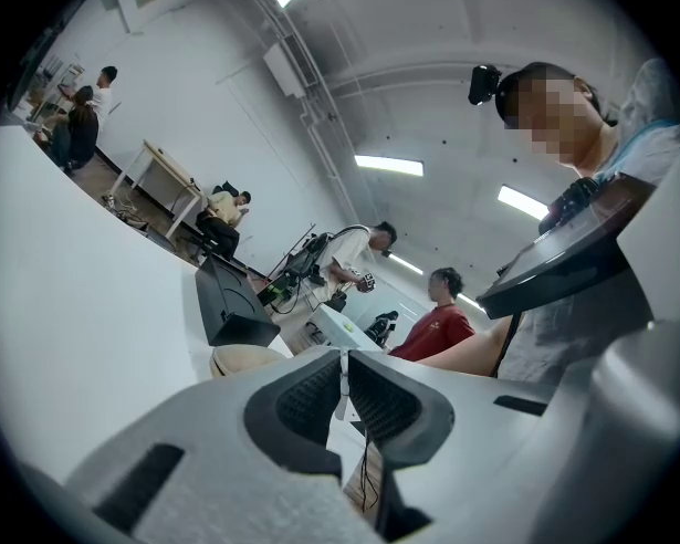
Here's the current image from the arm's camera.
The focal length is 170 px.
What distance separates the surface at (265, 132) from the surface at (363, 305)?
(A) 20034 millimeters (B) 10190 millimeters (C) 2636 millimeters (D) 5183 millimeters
D

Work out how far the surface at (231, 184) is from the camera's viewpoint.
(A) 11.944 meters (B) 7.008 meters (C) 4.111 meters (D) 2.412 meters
D

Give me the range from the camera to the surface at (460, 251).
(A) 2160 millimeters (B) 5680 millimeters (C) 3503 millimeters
C

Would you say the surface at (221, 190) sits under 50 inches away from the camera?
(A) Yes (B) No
B

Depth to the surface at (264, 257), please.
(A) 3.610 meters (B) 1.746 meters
A

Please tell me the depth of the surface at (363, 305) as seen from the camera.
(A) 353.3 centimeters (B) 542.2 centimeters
B

